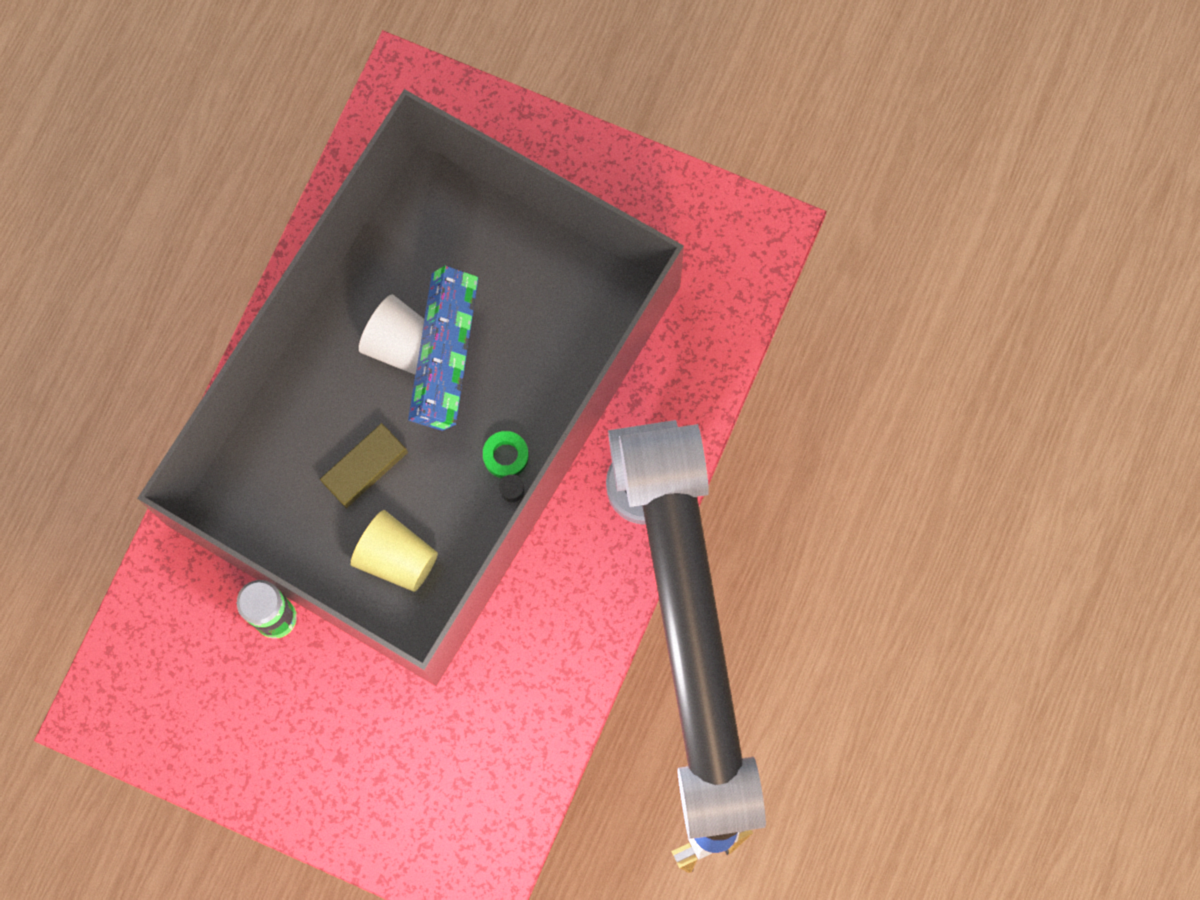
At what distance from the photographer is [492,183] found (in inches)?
110.70

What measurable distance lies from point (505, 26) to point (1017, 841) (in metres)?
1.53

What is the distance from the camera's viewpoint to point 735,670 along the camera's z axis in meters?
3.30

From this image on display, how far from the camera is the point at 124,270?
11.327 ft

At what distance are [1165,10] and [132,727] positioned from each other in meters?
2.03

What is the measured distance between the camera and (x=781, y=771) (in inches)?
128.64

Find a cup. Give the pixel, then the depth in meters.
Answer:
[393,553], 2.639 meters

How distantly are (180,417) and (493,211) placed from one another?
0.82 metres

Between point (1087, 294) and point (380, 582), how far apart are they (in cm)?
133.8

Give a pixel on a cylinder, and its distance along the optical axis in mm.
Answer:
[511, 488], 2705 mm

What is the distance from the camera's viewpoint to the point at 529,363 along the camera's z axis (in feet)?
9.08

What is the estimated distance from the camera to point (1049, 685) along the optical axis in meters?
3.29

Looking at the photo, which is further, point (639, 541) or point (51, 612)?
point (51, 612)

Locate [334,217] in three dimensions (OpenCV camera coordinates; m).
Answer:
(-0.327, -0.287, 2.669)

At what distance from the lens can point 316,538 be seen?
271.9cm

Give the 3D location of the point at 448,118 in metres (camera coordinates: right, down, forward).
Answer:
(-0.186, -0.408, 2.664)

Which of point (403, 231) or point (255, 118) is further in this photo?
point (255, 118)

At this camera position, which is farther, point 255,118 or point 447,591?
point 255,118

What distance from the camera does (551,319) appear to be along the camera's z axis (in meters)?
2.78
